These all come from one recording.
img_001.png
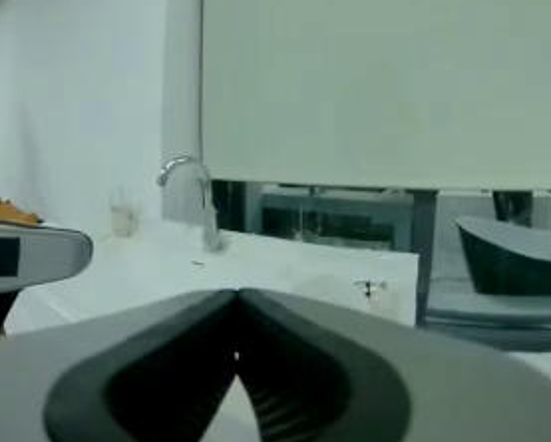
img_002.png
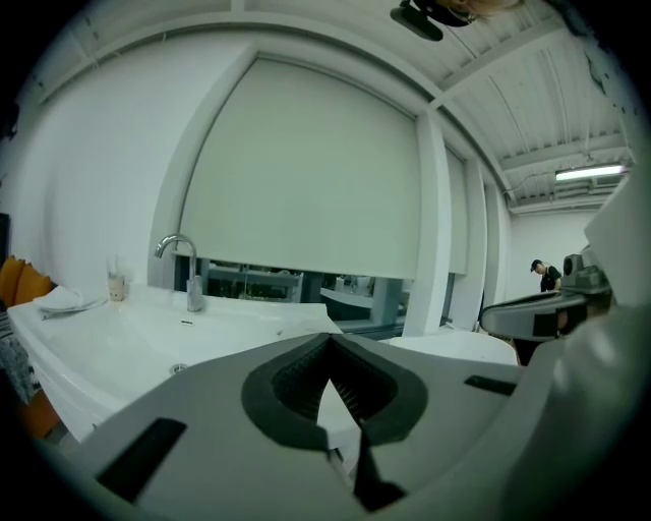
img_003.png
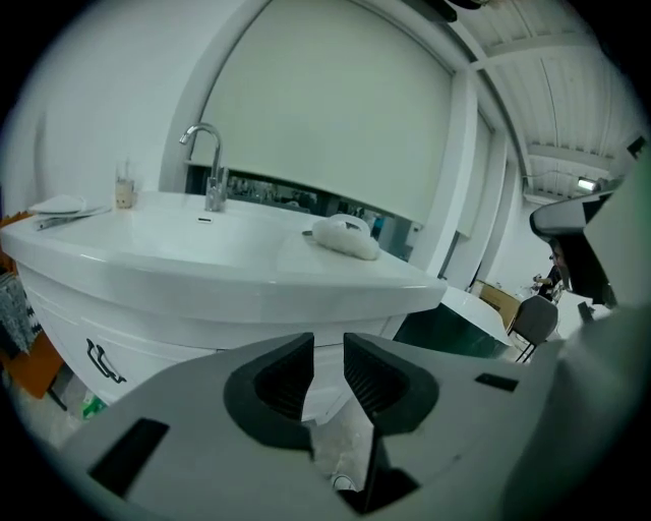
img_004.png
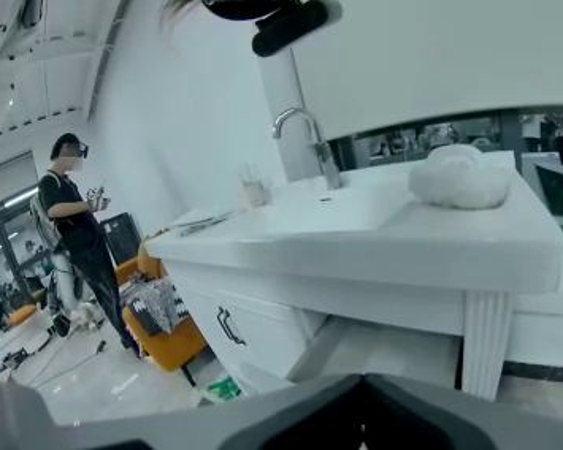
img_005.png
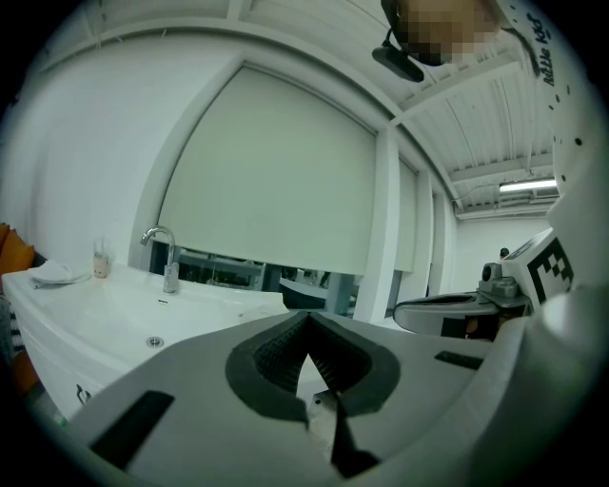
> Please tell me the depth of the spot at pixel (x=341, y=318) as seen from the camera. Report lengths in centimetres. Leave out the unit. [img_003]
17.1
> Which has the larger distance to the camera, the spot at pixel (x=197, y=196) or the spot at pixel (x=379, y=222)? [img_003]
spot at pixel (x=379, y=222)
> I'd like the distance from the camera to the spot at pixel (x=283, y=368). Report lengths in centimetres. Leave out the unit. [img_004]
55.6
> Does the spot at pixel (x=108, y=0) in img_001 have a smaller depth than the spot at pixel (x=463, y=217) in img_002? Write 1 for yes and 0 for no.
1
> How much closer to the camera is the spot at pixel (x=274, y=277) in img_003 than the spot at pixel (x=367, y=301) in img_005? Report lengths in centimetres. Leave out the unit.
99.3
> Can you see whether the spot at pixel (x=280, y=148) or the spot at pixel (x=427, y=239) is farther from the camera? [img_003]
spot at pixel (x=427, y=239)
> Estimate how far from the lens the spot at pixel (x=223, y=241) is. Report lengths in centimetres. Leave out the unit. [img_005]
73.5
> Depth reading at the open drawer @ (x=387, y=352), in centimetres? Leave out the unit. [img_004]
36.9
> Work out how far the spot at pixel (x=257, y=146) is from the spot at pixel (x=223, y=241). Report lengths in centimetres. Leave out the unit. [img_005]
63.0
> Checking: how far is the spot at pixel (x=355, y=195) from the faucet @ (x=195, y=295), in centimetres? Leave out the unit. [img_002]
91.6
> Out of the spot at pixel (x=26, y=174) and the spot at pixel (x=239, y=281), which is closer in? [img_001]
spot at pixel (x=239, y=281)
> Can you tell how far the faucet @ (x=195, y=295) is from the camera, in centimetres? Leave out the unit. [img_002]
40.3
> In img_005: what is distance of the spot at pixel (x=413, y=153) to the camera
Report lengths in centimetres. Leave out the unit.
147.1
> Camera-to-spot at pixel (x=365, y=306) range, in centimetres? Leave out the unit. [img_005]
112.5
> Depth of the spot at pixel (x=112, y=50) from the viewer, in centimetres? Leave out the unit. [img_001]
94.3
